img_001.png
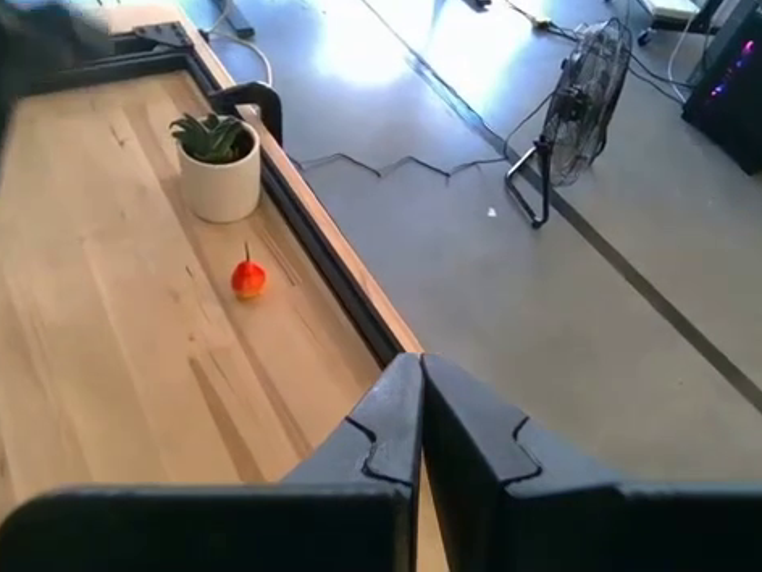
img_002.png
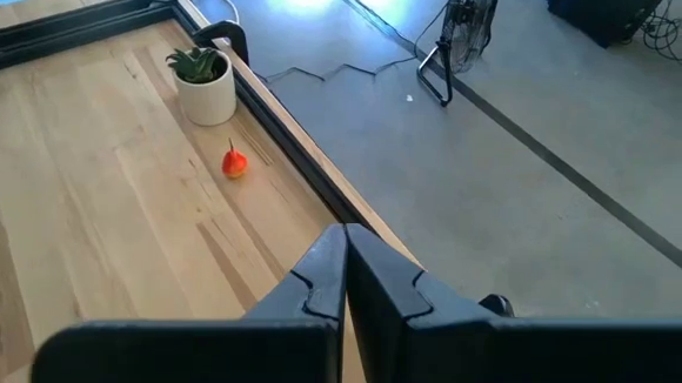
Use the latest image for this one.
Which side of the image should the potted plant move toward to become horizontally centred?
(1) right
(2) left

1

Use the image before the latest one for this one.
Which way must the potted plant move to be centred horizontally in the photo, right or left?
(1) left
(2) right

2

